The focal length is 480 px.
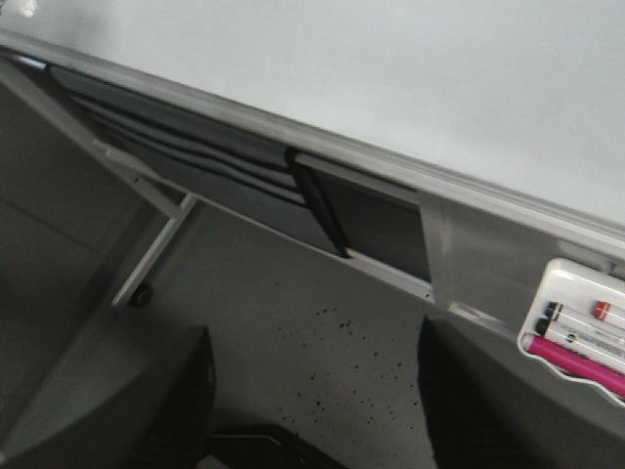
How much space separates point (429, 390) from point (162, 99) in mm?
362

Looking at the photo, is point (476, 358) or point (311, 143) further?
point (311, 143)

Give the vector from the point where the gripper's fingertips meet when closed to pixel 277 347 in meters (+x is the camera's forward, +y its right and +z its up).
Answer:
(1.005, -0.092, -0.256)

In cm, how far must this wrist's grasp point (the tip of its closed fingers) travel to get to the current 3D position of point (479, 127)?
19.4

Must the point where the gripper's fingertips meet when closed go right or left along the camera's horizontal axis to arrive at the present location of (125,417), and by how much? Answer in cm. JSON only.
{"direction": "left", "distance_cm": 3.0}

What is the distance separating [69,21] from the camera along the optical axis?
1.392ft

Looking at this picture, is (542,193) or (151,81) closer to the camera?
(542,193)

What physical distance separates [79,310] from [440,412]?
1307 mm

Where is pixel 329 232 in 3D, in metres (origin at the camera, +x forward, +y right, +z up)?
(0.617, 0.017, -0.010)

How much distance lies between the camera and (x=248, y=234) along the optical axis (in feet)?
4.11

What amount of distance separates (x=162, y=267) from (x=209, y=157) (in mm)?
783

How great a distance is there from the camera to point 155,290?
1.27 metres

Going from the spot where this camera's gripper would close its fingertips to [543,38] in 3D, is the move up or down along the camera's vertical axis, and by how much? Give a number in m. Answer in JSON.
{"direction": "up", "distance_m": 0.119}

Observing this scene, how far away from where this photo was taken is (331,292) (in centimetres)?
113.7

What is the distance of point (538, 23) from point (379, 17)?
84mm

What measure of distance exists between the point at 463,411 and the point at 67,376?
1.38 meters

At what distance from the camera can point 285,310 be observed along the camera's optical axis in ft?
3.78

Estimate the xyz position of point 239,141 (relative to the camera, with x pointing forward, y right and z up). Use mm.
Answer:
(500, -80, 87)

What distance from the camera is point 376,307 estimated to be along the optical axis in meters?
1.09

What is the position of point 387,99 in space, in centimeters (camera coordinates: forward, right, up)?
(29.0, 4.3, 7.6)

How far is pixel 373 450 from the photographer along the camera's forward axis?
0.98 m

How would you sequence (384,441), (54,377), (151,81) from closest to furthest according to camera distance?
(151,81)
(384,441)
(54,377)

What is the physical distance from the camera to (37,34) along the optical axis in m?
0.46

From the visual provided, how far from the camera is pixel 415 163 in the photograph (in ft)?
0.98

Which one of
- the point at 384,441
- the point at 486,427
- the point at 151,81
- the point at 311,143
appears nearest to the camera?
the point at 486,427

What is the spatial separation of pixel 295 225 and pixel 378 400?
539 mm

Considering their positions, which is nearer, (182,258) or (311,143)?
(311,143)
